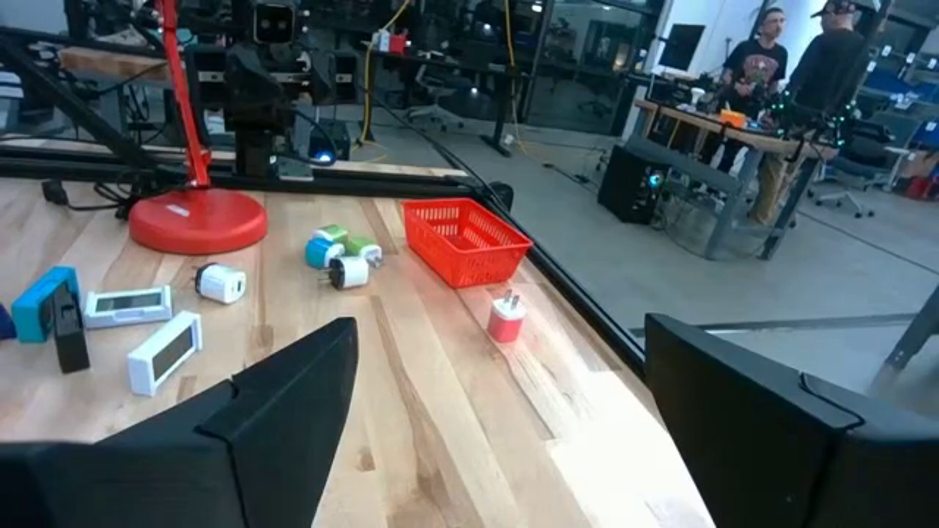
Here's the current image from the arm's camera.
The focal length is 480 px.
To place the red charger near (x=506, y=316) at the blue plug-in charger block near (x=31, y=307), the robot would have to move it horizontally to the left in the image.
Increasing the gripper's distance from the white charger near (x=220, y=279) requires a lateral move to the right.
